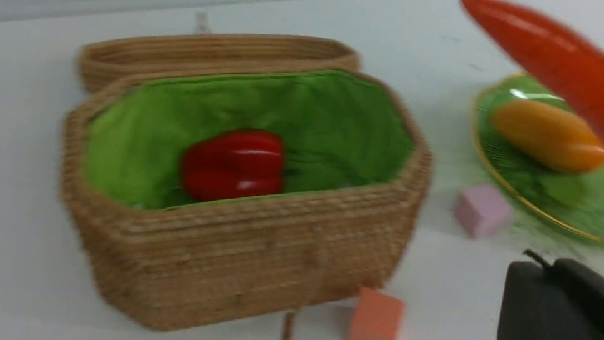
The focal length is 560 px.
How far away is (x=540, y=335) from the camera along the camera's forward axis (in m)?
0.086

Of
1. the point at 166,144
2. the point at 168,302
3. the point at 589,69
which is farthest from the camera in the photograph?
the point at 166,144

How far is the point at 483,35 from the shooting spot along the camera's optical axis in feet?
2.642

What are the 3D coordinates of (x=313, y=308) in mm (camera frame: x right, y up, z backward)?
(10, -114, -465)

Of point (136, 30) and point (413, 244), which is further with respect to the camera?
point (136, 30)

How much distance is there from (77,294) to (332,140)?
9.54 inches

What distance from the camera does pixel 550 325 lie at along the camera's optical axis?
86mm

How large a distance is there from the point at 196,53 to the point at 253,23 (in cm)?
16.0

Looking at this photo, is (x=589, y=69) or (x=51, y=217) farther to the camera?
(x=51, y=217)

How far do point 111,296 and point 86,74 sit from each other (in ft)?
0.848

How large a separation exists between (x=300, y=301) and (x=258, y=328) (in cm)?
3.9

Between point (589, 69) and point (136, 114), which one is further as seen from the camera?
point (136, 114)

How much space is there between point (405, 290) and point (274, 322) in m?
0.117

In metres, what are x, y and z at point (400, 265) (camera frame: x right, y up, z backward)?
(0.089, -0.086, -0.504)

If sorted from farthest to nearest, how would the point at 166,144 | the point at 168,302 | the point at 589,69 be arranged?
the point at 166,144 > the point at 168,302 > the point at 589,69

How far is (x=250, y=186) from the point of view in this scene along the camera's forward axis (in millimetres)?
463

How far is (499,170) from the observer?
1.938 feet

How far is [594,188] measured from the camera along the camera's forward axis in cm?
57.6

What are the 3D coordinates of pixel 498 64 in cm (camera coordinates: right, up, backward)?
(26.8, 14.4, -75.6)

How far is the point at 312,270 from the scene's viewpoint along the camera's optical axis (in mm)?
425

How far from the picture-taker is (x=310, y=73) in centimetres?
48.4

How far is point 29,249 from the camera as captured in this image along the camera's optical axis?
476mm

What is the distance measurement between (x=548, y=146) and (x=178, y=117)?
1.189 feet
